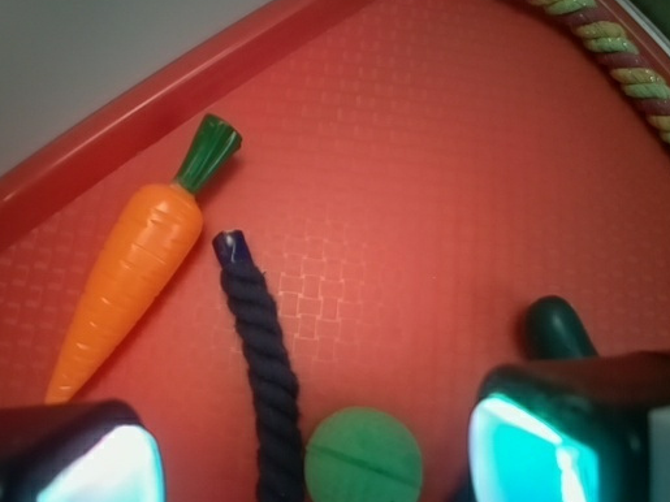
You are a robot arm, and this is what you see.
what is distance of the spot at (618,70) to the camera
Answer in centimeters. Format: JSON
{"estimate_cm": 22.1}
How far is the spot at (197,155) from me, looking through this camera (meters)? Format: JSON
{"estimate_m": 0.167}
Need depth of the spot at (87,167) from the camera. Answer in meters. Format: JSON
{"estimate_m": 0.177}
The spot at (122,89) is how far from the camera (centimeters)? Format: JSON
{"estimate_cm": 18.3}
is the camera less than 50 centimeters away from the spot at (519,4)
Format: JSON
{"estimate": true}
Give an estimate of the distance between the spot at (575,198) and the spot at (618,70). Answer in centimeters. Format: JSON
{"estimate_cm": 7.9}
